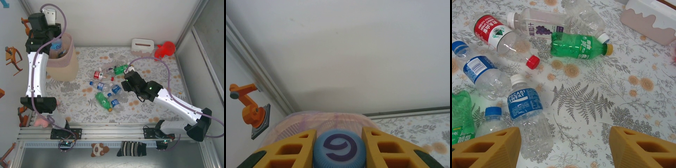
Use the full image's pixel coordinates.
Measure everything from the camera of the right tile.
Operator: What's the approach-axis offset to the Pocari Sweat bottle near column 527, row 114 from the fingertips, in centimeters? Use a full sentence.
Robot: In the pointing direction, the distance still to close between the jaws and the Pocari Sweat bottle near column 527, row 114 is 13.2 centimeters.
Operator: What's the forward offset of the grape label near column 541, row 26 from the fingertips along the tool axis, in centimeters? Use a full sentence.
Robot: The approach depth from the fingertips to the grape label near column 541, row 26 is about 30.1 centimeters.
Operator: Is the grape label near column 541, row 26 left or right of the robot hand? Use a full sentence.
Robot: Compared with the jaws, the grape label near column 541, row 26 is off to the left.
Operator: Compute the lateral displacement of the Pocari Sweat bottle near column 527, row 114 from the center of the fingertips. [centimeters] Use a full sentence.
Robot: Measured left/right from the fingertips, the Pocari Sweat bottle near column 527, row 114 sits 6.8 centimeters left.
